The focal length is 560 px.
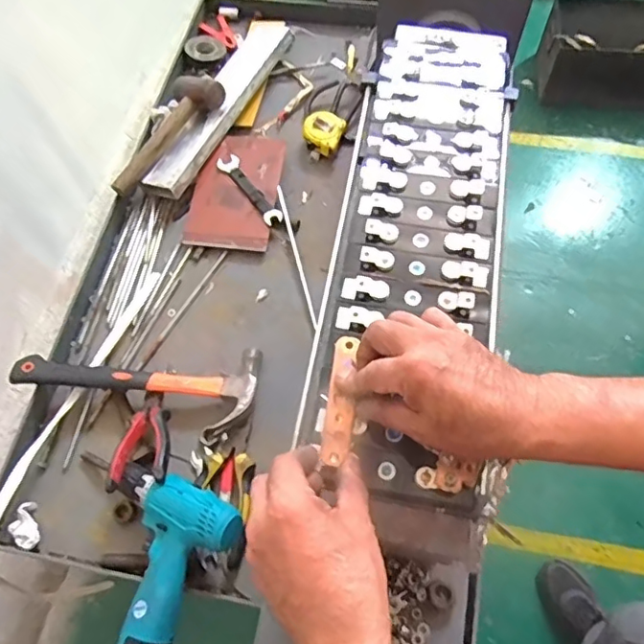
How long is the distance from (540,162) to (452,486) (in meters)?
1.687

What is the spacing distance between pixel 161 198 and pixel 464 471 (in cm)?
67.0

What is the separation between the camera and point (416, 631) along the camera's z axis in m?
0.545

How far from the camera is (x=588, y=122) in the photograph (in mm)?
1862

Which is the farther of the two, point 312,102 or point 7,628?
point 7,628

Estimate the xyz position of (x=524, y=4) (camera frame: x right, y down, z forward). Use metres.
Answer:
(0.261, -0.409, 0.718)

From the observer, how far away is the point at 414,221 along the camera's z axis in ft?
1.733

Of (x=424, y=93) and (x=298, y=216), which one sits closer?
(x=424, y=93)

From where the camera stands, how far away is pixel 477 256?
0.517 meters

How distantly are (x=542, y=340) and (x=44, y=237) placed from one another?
132.5cm

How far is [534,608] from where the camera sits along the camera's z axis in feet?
3.934

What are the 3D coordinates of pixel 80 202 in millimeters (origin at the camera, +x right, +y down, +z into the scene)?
(-645, -318, 1486)

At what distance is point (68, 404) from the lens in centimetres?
75.4

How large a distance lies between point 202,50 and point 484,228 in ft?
2.446

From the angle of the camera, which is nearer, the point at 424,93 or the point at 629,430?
the point at 629,430

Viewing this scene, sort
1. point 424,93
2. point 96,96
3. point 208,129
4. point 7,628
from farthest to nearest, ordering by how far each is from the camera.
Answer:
point 96,96, point 7,628, point 208,129, point 424,93

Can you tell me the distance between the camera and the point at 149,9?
1698 millimetres

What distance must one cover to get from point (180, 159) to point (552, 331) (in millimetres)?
1123

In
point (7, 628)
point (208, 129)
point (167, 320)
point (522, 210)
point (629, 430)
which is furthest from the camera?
point (522, 210)

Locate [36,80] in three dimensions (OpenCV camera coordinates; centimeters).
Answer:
(-65.6, -55.4, 128.3)

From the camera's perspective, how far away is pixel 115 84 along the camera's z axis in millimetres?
1594

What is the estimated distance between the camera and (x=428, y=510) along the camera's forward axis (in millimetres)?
423

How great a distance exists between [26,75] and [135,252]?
0.697m
